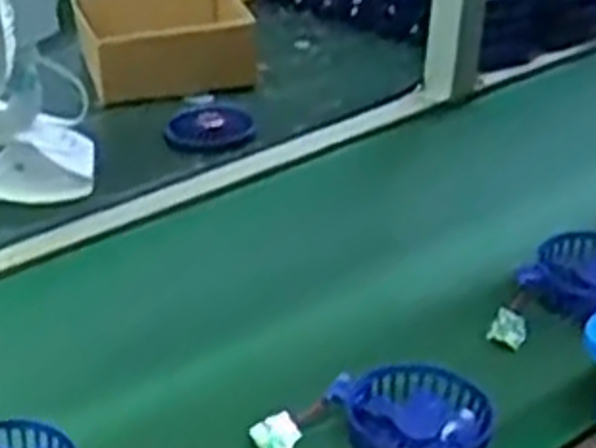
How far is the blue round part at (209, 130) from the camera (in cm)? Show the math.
Endpoints: (164, 139), (253, 118)
True size: about 9.3 cm
Size in the image = sqrt((253 - 164)^2 + (139 - 118)^2) = 91 px
Focal length: about 1110 px
Depth = focal length * true size / size in the image = 1110 * 9.3 / 91 = 113.4 cm
